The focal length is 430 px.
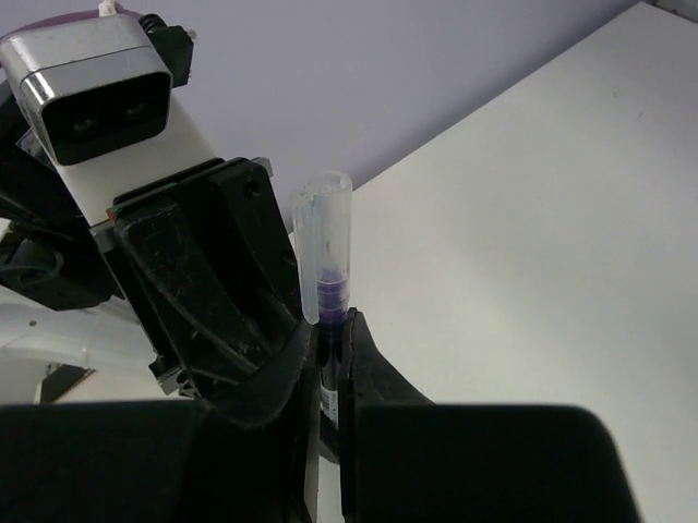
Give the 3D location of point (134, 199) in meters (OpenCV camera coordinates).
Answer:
(-0.085, -0.026, 0.168)

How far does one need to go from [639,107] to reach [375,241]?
1.222 ft

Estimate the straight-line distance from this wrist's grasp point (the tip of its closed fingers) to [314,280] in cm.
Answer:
3.4

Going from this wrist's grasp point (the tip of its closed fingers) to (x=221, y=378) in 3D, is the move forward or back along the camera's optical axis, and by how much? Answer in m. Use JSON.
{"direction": "forward", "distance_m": 0.032}

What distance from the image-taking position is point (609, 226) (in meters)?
0.471

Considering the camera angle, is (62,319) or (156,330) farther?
(62,319)

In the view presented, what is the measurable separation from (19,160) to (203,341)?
13.6cm

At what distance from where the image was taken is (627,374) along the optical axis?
0.395 meters

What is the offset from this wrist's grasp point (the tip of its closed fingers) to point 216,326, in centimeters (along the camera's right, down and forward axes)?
(-4.7, 0.5, 1.7)

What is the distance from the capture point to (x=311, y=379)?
0.296ft

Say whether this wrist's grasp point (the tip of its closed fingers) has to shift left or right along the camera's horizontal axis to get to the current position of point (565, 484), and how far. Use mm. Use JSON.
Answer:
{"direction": "right", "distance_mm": 20}

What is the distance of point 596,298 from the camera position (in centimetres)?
44.2

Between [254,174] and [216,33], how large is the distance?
1.389 ft

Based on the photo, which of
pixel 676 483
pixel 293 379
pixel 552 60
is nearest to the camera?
pixel 293 379

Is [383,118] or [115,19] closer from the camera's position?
[115,19]

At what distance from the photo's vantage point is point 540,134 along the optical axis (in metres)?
0.578

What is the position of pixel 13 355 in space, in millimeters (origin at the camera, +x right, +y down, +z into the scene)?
(-338, 91, 427)

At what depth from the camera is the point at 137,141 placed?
0.588 feet

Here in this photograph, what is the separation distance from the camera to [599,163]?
1.686 ft

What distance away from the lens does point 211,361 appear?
183mm

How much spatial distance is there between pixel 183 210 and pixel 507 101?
59.1 centimetres

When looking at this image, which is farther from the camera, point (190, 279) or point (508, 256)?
point (508, 256)

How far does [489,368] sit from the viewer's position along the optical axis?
461mm

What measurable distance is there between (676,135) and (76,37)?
0.578 meters

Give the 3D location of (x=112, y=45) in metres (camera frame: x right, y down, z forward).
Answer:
(-0.080, -0.074, 0.144)

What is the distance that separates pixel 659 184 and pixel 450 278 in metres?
0.248

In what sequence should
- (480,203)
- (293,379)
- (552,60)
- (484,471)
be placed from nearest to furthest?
(484,471) → (293,379) → (480,203) → (552,60)
